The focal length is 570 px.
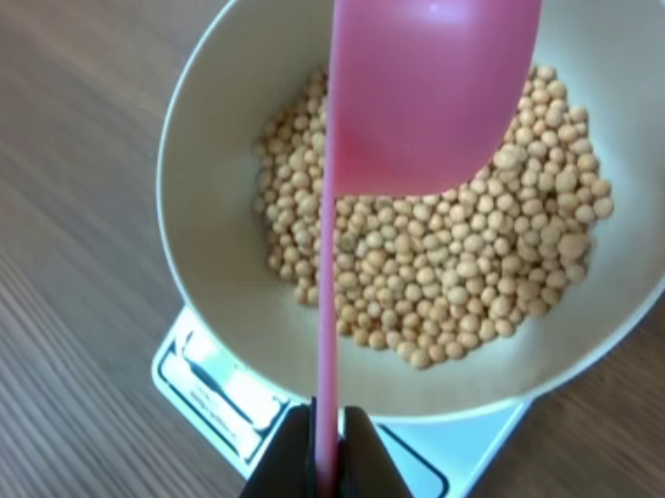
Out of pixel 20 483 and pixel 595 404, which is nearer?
pixel 595 404

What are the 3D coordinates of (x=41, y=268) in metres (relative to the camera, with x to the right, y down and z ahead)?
(-0.177, 0.011, 0.344)

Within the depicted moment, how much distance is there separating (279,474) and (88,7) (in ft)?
1.305

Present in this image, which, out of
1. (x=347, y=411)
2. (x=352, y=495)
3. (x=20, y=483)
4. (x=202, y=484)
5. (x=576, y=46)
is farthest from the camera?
(x=20, y=483)

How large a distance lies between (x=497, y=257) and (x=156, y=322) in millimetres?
187

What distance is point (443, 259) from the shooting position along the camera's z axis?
0.673ft

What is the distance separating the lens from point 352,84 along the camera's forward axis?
10.0 centimetres

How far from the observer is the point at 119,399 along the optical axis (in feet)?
0.999

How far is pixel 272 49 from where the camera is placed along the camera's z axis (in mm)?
219

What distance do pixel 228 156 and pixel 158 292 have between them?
4.71 inches

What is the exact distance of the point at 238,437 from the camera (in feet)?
0.852

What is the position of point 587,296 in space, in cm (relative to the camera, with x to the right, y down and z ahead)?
(8.2, 1.5, 18.3)

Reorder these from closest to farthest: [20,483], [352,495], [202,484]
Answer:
[352,495]
[202,484]
[20,483]

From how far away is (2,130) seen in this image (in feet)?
1.253

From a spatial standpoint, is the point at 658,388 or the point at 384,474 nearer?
the point at 384,474

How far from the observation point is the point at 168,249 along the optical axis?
0.614ft

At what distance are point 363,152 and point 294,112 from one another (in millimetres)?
133

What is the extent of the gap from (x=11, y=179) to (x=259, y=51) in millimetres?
241

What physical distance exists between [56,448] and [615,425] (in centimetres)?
27.9

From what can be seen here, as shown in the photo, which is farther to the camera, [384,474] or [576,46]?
[576,46]

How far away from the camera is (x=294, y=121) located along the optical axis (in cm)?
23.2

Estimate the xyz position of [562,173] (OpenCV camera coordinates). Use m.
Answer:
(0.082, -0.027, 0.201)

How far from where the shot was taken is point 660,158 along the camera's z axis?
0.542 feet
